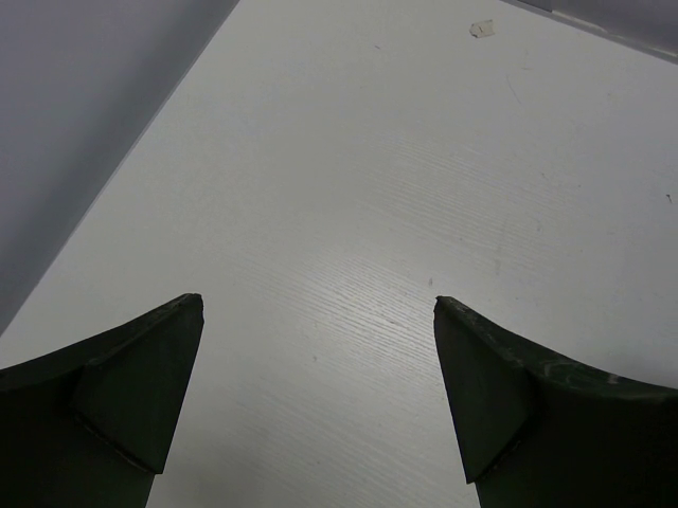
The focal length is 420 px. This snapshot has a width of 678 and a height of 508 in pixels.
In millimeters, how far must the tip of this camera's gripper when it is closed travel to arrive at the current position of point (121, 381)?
70

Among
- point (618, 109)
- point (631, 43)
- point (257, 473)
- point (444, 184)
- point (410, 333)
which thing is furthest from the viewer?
point (631, 43)

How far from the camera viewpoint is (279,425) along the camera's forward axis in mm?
341

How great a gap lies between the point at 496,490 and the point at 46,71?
0.416 meters

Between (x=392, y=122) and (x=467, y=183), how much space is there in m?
0.100

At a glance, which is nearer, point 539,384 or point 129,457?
point 539,384

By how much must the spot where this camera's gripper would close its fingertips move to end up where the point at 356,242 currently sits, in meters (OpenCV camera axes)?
(0.029, -0.031, 0.241)

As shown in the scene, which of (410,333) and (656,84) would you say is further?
(656,84)

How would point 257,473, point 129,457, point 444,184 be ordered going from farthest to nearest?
point 444,184, point 257,473, point 129,457

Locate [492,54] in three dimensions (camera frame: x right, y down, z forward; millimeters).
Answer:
(180, -228, 461)

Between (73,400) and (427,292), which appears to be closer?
(73,400)

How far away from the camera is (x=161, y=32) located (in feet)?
1.429

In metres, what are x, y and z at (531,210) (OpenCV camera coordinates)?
(0.195, -0.047, 0.403)

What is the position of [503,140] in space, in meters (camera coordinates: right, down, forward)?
(0.178, -0.122, 0.427)

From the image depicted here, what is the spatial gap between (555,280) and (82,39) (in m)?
0.471

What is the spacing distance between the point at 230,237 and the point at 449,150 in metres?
0.235

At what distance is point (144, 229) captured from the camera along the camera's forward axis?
0.393 m

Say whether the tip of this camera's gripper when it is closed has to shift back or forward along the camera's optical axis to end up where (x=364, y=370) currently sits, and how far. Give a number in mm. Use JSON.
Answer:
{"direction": "forward", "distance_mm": 206}

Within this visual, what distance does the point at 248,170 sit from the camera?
0.412 m

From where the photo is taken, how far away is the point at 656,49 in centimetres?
47.5

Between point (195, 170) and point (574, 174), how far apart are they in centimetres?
38.0

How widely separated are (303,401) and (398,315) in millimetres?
110

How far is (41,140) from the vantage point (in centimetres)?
35.8

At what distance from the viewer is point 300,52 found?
0.458 metres

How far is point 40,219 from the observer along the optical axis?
1.265 feet

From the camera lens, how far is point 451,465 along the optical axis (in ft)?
1.094

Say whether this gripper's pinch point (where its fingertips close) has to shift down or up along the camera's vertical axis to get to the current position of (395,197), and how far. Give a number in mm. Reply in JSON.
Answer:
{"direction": "up", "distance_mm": 76}
